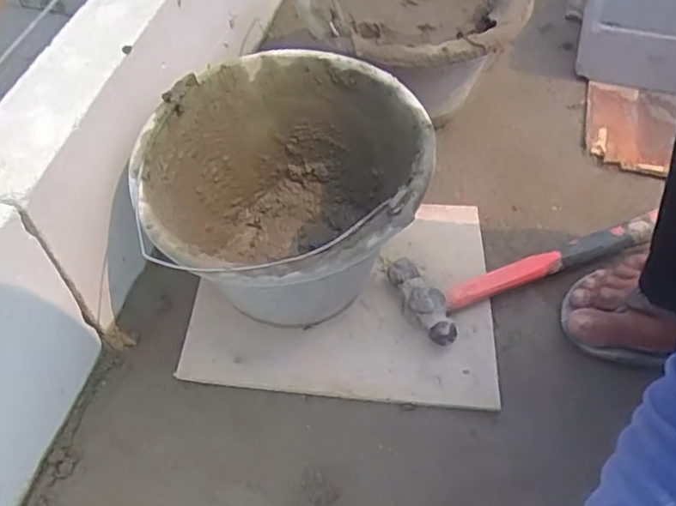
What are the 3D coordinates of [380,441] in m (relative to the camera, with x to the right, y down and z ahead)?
(0.037, 0.166, 0.533)

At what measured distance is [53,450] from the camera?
0.51 meters

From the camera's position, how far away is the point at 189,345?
1.874 ft

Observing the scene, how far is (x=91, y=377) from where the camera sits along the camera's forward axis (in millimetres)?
552

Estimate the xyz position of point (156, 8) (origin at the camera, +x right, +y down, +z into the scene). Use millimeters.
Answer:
(-164, -221, 539)

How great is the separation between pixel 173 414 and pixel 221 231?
0.19m

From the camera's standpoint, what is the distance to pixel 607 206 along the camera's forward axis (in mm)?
688

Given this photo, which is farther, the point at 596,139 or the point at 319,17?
the point at 596,139

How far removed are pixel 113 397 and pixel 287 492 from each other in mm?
181

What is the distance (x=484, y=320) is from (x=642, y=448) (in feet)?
0.92

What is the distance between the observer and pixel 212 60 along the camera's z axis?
0.68 m

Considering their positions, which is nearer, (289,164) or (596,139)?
(289,164)

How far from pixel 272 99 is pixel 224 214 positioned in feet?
0.42

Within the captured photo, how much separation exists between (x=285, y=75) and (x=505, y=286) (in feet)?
0.97

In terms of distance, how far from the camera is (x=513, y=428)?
533mm

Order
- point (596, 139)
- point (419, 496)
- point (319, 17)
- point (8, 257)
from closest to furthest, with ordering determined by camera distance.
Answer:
point (8, 257), point (419, 496), point (319, 17), point (596, 139)

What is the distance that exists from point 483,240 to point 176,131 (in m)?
0.34

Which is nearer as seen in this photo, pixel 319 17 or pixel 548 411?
pixel 548 411

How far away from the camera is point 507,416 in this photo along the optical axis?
1.772 feet

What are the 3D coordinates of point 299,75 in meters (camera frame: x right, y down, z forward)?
(-0.037, -0.171, 0.580)

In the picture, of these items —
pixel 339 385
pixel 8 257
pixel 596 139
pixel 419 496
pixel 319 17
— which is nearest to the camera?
pixel 8 257

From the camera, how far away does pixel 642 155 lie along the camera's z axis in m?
0.71

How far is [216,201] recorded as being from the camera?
1.978ft
